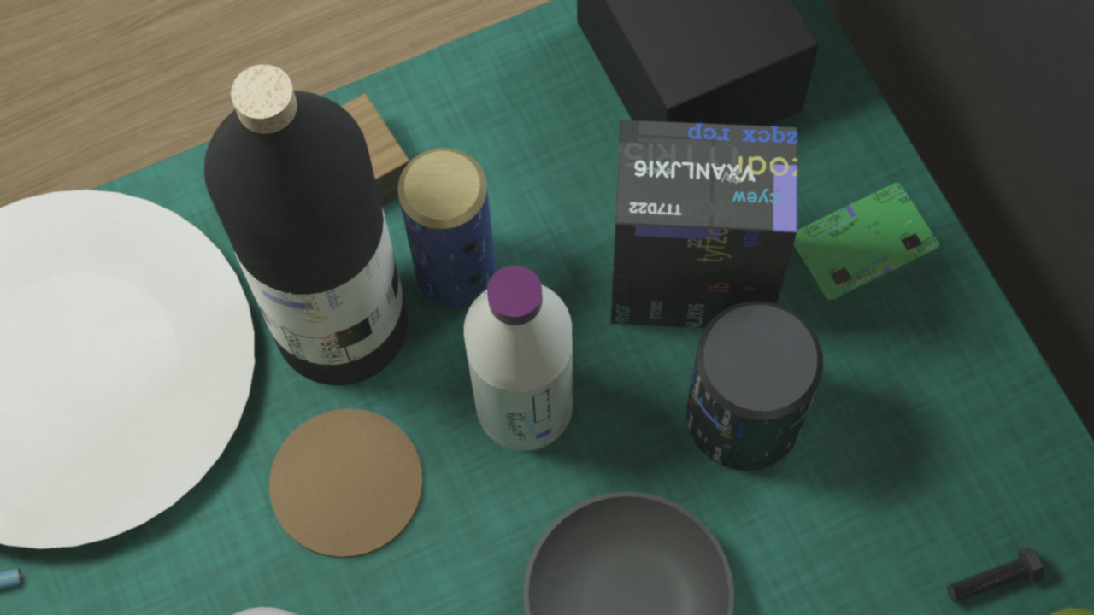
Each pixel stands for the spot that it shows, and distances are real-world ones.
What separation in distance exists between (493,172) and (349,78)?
3.646 feet

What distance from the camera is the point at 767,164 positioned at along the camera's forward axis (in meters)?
1.012

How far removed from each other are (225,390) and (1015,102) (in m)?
0.564

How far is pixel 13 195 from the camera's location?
2204mm

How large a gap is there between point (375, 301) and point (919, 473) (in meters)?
0.359

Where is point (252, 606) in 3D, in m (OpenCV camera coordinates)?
(-0.181, 0.185, 1.080)

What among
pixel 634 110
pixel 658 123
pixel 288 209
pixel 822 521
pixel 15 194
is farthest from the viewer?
pixel 15 194

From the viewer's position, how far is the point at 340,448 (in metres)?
1.113

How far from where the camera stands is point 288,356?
111.4cm

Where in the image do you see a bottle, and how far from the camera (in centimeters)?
(520,360), 98.0 centimeters

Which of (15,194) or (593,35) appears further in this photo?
(15,194)

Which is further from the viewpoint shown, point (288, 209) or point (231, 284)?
point (231, 284)

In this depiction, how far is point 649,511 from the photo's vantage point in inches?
42.48

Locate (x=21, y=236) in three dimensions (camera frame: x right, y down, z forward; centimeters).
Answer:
(-34.7, -4.7, 116.0)

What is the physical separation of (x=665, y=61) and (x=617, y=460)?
256 millimetres

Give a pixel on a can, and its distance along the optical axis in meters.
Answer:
(753, 384), 1.012 meters

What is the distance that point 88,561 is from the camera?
109.2 centimetres

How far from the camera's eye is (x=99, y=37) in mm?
2288

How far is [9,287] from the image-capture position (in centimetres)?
115.6
